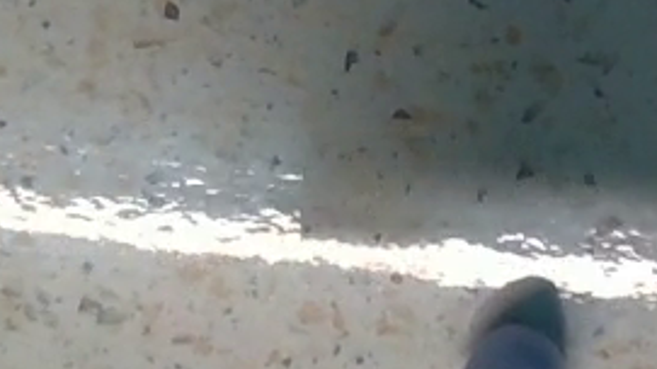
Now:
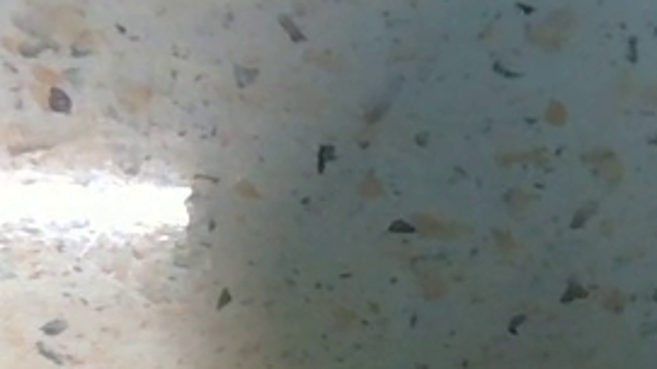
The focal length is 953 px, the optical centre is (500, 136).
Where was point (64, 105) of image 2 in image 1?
[174, 14]
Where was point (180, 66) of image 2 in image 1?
out of view
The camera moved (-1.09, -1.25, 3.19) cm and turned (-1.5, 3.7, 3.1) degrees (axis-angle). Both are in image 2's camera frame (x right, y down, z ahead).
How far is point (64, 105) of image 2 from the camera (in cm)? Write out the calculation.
In image 1: (174, 14)
Lens distortion: small
With the camera's turn undone = (174, 14) rotated by (1.5, -3.7, -3.1) degrees = (95, 5)
Shift in y = 5 − 105 = -100 px
Pixels from centre = 5 − 136 = -131 px
Depth = (focal length × move down − pixels from centre × move ahead) / shift = (953 × (-1.25) − (-131) × 3.19) / (-100) = (-1191.25 − (-417.89)) / (-100) = -773.36 / (-100) = 7.7 cm
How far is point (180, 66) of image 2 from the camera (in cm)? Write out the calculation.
In image 1: out of view, so can't triangulate
Depth by eye ≈ 7.6 cm
